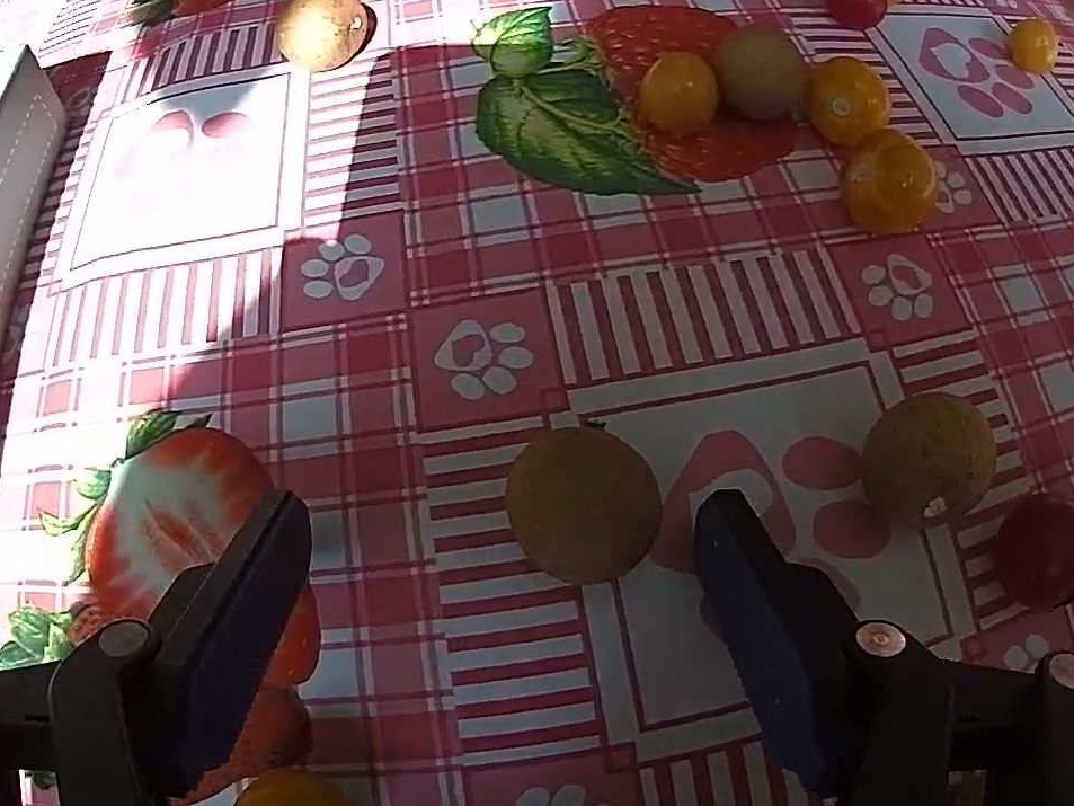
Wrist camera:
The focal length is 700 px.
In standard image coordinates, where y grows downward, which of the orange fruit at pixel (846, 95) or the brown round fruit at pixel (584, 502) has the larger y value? The brown round fruit
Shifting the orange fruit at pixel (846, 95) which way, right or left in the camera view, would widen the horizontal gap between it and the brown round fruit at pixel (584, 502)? Right
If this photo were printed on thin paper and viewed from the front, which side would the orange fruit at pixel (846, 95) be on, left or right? Right
